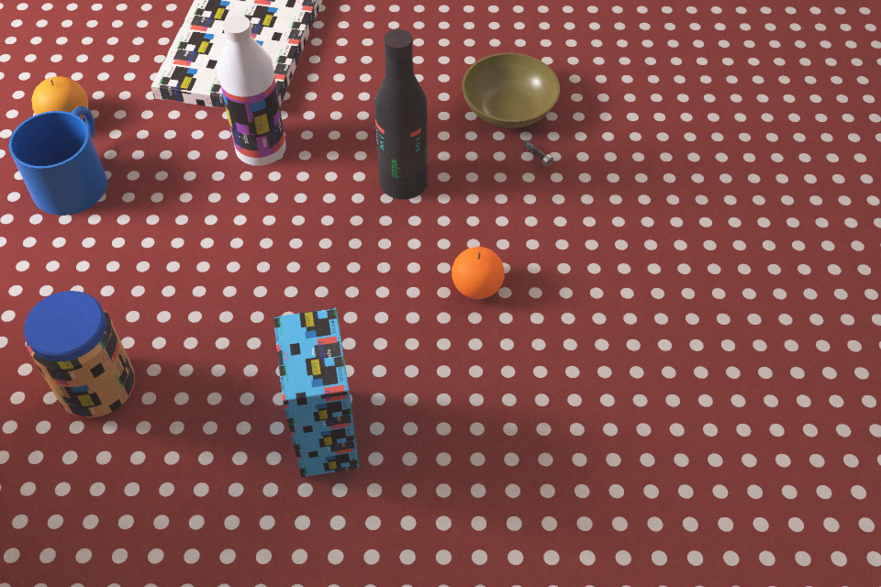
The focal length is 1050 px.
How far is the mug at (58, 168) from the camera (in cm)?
125.0
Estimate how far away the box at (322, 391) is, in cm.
95.3
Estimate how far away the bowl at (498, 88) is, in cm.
137.1
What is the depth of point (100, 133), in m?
1.358
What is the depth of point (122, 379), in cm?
110.2
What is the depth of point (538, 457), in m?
1.096
